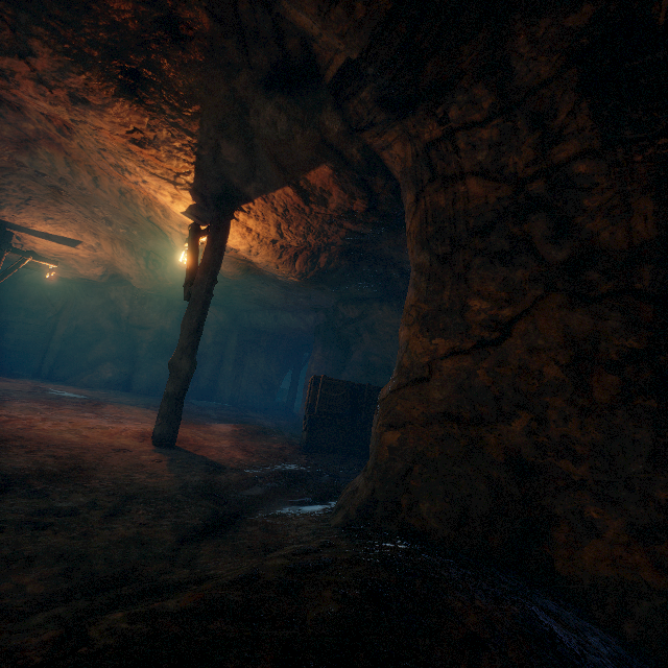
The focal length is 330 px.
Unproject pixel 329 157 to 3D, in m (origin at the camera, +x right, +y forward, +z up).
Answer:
(-0.07, 5.14, 2.72)

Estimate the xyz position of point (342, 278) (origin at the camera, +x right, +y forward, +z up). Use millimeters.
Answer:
(270, 10172, 1701)

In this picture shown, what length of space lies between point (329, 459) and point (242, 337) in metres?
13.4

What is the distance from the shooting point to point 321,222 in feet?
22.9

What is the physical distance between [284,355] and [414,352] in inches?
705

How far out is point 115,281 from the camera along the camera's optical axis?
48.0ft

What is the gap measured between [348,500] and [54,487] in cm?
272

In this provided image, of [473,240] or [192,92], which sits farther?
[192,92]

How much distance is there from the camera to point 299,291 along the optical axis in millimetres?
13211

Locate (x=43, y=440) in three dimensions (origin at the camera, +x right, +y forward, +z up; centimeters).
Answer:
(-390, 448, -144)

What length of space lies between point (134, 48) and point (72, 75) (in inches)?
37.7

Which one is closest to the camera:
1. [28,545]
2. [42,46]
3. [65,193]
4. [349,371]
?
[28,545]

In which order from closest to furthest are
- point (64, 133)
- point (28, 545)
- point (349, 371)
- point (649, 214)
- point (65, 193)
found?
point (28, 545)
point (649, 214)
point (64, 133)
point (65, 193)
point (349, 371)

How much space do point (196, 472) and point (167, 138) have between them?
509 centimetres

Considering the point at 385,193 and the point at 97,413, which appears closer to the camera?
the point at 385,193

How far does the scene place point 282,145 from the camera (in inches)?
203

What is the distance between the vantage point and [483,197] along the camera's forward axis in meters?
3.68

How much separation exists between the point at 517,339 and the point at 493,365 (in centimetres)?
32

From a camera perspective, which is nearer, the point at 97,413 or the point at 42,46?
the point at 42,46

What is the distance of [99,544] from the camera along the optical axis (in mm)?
2258

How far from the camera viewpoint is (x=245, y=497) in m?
3.69

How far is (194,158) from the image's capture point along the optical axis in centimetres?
573

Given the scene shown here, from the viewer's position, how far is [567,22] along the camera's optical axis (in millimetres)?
2953
